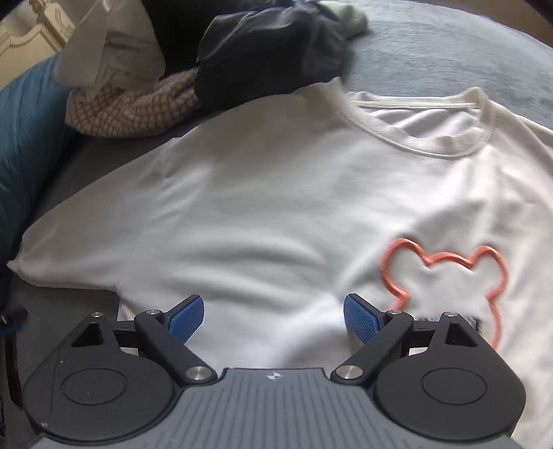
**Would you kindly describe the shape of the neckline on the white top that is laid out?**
Round

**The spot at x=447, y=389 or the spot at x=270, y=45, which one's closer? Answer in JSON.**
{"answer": "spot at x=447, y=389"}

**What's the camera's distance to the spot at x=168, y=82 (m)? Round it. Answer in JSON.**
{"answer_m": 0.29}

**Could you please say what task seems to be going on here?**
The gripper seems to be getting ready to fold or handle a white top laid out on a grey surface.

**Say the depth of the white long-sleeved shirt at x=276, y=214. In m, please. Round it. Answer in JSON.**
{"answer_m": 0.20}

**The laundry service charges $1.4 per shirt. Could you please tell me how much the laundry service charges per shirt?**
The laundry service charges $1.4 per shirt.

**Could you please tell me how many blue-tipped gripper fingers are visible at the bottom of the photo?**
Two

